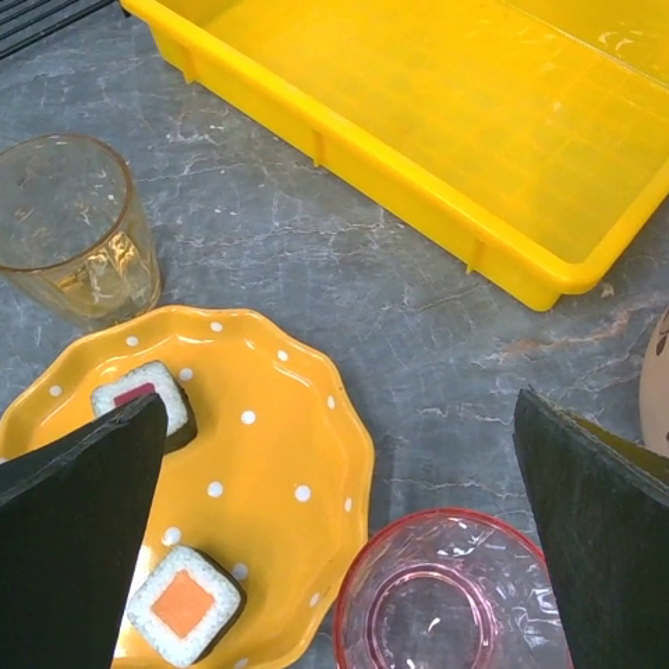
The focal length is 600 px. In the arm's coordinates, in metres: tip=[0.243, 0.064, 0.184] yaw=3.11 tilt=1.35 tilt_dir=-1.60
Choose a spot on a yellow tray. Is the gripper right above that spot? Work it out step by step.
Yellow tray: pixel (503, 112)
Spot straight below the gripper: (348, 519)
Gap right in the image ≈ 0.113 m
Gap up in the image ≈ 0.281 m
Image right, in the arm's axes = (cos(yaw), sin(yaw)) = (cos(3.11), sin(3.11)) = (-1.000, 0.032)
Image up, in the arm's axes = (-sin(yaw), cos(yaw)) = (-0.032, -1.000)
Move = gap right * image right + gap up * image up = 0.113 * (-1.000, 0.032) + 0.281 * (-0.032, -1.000) = (-0.122, -0.277) m
Goal = tip + move = (0.243, 0.064) + (-0.122, -0.277) = (0.121, -0.213) m
Length of the move = sqrt((-0.122)^2 + (-0.277)^2) = 0.303 m
Lined up (within 0.02 m)? 0.303 >= 0.02, so no
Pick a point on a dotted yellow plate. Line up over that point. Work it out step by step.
Dotted yellow plate: pixel (261, 501)
Spot straight below the gripper: (348, 519)
Gap right in the image ≈ -0.044 m
Gap up in the image ≈ 0.012 m
Image right, in the arm's axes = (cos(yaw), sin(yaw)) = (cos(3.11), sin(3.11)) = (-1.000, 0.032)
Image up, in the arm's axes = (-sin(yaw), cos(yaw)) = (-0.032, -1.000)
Move = gap right * image right + gap up * image up = -0.044 * (-1.000, 0.032) + 0.012 * (-0.032, -1.000) = (0.044, -0.013) m
Goal = tip + move = (0.243, 0.064) + (0.044, -0.013) = (0.287, 0.051) m
Length of the move = sqrt(0.044^2 + (-0.013)^2) = 0.046 m
Lined up already (within 0.02 m)? 0.046 >= 0.02, so no
